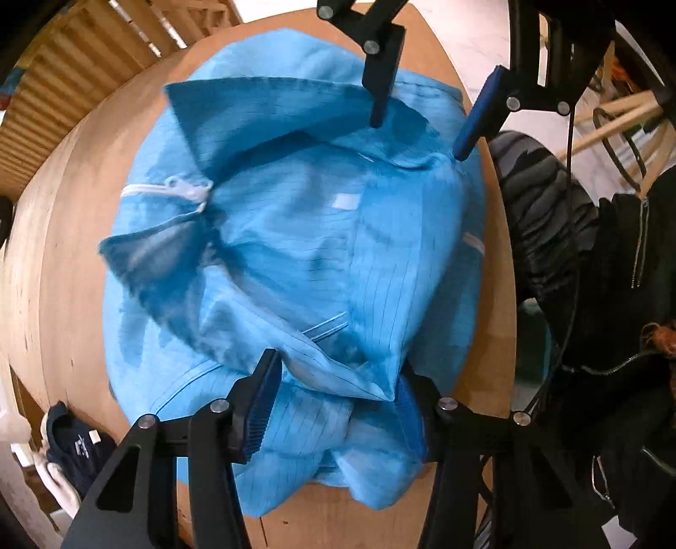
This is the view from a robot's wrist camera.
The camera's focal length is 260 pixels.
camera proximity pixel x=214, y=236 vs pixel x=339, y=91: Pixel x=339, y=91.
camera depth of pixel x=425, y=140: 12.2 cm.
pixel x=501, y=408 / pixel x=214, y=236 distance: 21.9 cm.
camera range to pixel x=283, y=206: 13.6 cm.
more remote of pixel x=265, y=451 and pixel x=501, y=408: Pixel x=501, y=408.
